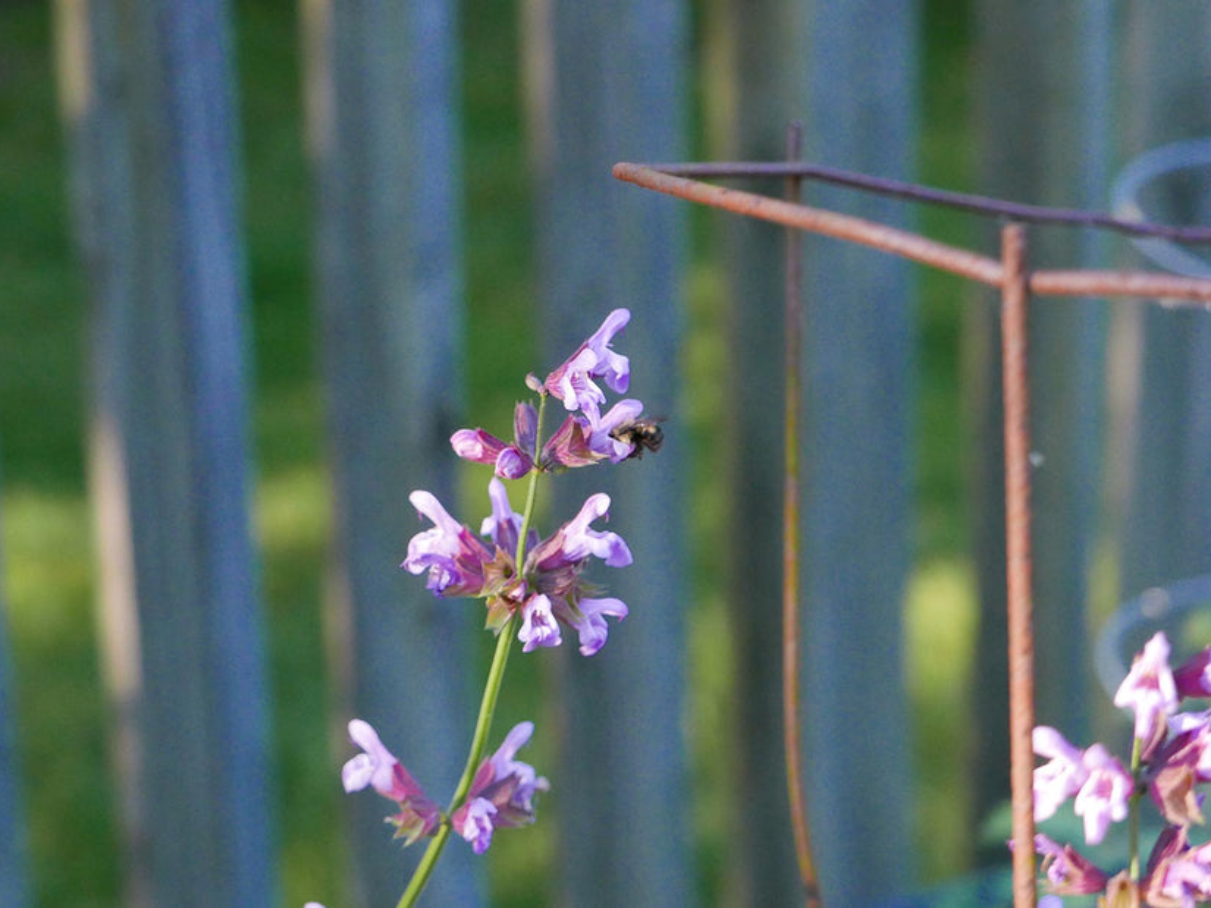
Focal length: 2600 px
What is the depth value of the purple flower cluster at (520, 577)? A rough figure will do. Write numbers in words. Fifty-two centimetres.
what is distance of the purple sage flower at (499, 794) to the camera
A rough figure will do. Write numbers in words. Fifty-five centimetres.
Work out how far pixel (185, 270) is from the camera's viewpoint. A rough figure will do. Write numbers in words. Ninety-nine centimetres.
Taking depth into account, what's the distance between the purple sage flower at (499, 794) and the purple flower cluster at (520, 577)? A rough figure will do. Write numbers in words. Six centimetres.
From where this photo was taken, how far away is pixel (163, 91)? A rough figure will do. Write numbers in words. Ninety-seven centimetres.
